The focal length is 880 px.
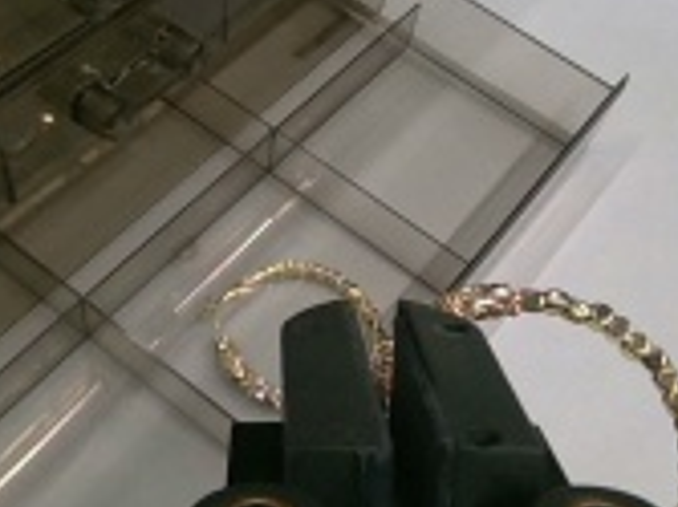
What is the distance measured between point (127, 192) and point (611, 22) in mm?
182

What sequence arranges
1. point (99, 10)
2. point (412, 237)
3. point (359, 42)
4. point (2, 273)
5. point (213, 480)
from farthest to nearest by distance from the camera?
point (359, 42)
point (412, 237)
point (2, 273)
point (213, 480)
point (99, 10)

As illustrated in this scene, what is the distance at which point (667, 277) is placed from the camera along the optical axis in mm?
260

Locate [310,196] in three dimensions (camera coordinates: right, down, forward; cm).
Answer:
(-0.9, -1.6, 25.7)

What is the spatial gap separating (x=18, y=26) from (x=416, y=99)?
0.15 metres

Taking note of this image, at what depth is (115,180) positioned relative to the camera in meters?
0.25

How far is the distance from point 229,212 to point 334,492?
0.18m

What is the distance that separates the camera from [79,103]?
7.44 inches

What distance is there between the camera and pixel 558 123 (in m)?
0.28

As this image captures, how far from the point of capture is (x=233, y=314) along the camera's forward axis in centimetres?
23.1

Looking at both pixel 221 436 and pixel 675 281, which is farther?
pixel 675 281

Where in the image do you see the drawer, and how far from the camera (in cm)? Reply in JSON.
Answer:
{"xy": [42, 338], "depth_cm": 21.7}

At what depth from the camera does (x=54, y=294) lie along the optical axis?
22.5 centimetres

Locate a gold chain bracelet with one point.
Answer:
[655, 391]

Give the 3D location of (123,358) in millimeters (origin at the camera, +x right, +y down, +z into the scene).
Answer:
(-54, 27, 218)

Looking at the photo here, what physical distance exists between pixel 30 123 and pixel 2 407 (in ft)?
0.23

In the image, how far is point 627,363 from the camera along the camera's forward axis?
241 mm

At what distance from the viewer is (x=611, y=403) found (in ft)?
0.76

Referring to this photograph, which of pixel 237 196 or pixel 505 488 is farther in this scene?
pixel 237 196
